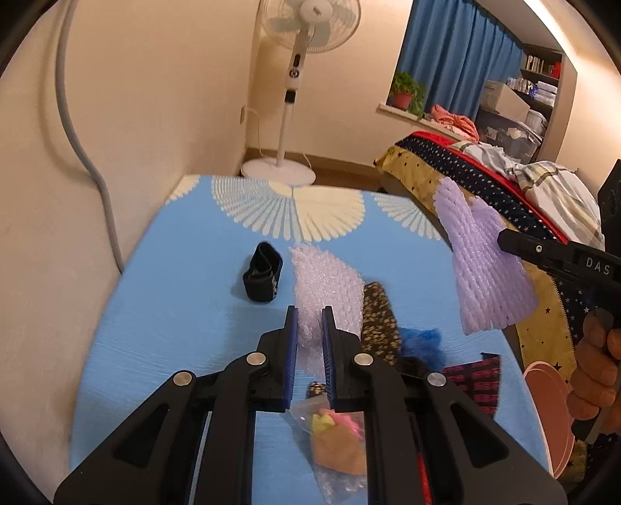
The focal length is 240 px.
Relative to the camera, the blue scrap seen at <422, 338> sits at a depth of 20 centimeters.
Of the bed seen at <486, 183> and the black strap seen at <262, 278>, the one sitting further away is the bed.
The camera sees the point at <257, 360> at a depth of 8 centimeters.
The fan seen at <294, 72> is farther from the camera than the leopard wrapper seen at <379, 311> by 63 centimeters.
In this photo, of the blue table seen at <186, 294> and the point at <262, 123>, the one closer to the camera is the blue table seen at <186, 294>.
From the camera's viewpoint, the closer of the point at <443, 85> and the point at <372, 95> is the point at <372, 95>.
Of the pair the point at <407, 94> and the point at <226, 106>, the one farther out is the point at <407, 94>.
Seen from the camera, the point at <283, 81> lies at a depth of 106 centimeters.
